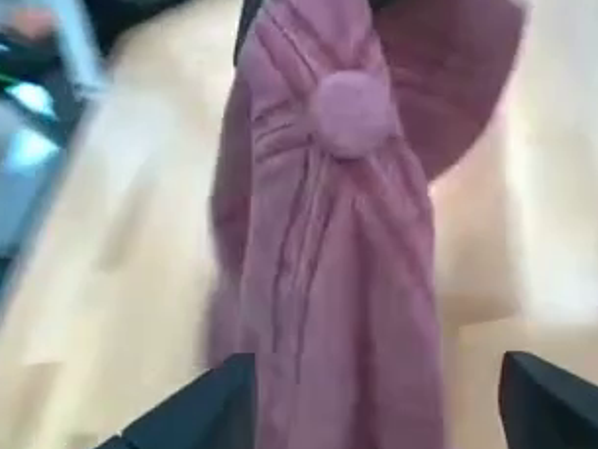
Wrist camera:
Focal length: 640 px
The 3D distance between the spot at pixel (297, 83) and the spot at pixel (451, 83) comes to 78 millimeters.
From the viewpoint of this photo, the spot at pixel (451, 83) is 204 millimeters away.
The spot at pixel (297, 83) is at a depth of 144 millimeters.
Between the spot at pixel (461, 0) and the spot at pixel (569, 204), the one that lies farther from the camera is the spot at pixel (569, 204).
Of the spot at pixel (87, 67) and the spot at pixel (530, 393), the more distant from the viewpoint is the spot at pixel (87, 67).
